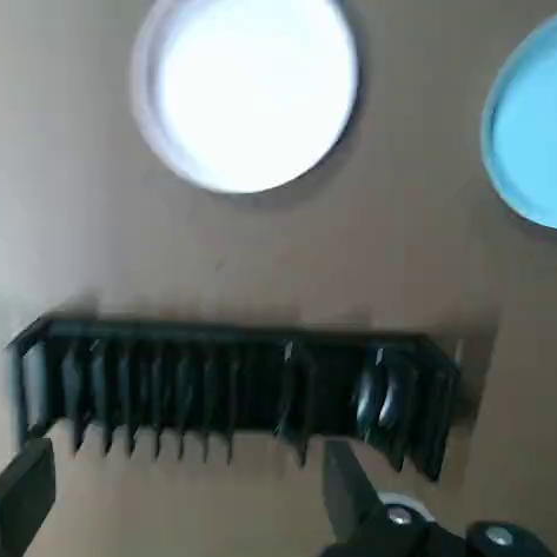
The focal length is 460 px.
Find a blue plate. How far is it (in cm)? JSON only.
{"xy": [538, 106], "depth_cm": 39.8}
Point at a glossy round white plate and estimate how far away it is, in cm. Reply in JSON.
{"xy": [245, 83], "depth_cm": 40.5}
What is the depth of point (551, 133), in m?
0.403
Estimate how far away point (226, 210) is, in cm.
43.8
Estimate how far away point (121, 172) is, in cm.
43.2
